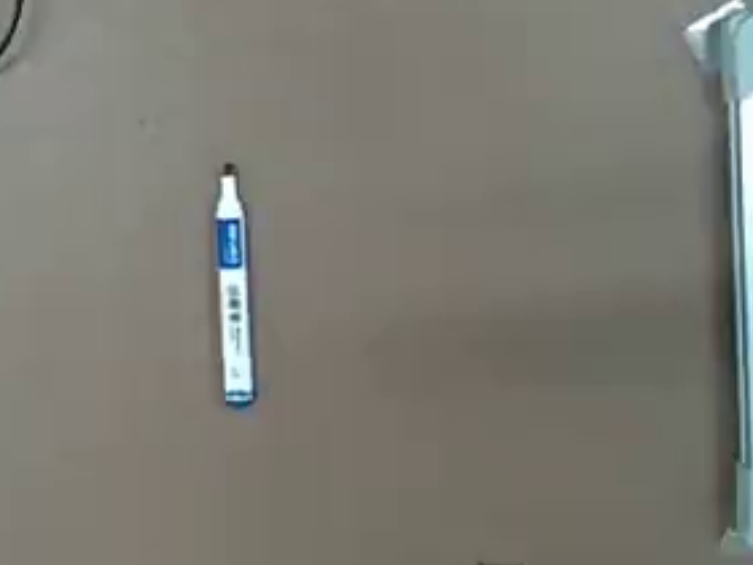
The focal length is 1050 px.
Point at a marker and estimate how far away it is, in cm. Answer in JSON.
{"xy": [229, 213], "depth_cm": 58.5}
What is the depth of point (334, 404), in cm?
59.7
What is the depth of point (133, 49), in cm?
58.4
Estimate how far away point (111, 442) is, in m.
0.61
